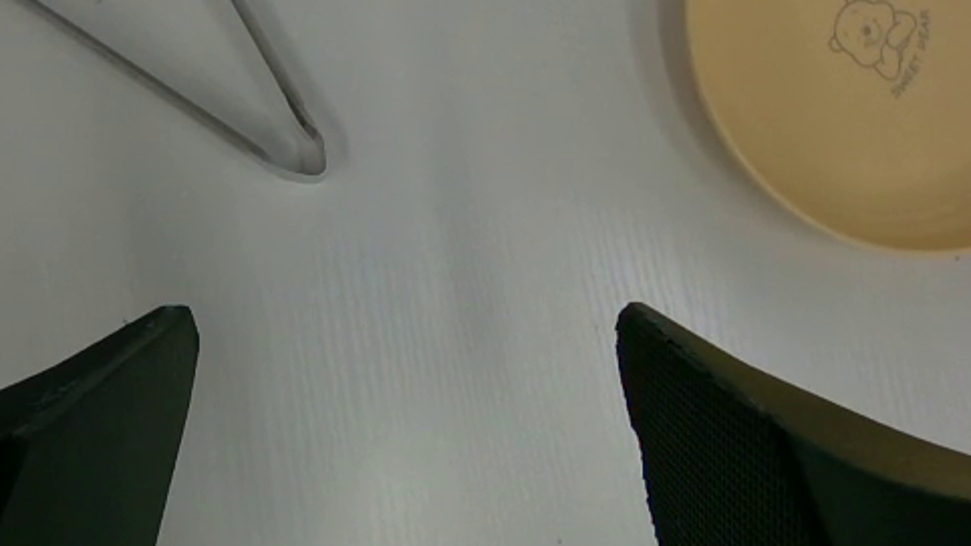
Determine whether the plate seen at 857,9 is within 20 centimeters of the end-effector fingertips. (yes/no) No.
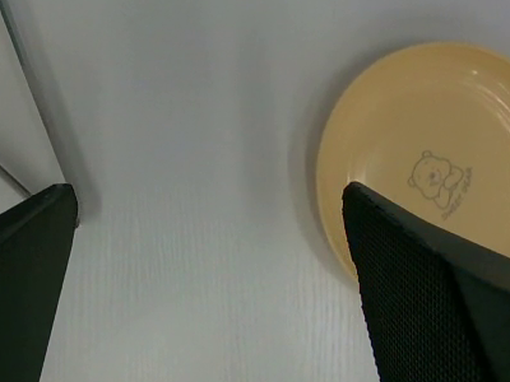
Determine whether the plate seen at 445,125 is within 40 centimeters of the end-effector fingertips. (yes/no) Yes.
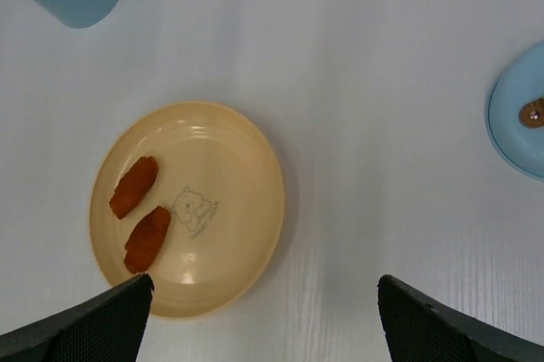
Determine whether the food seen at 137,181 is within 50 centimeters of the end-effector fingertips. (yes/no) Yes.
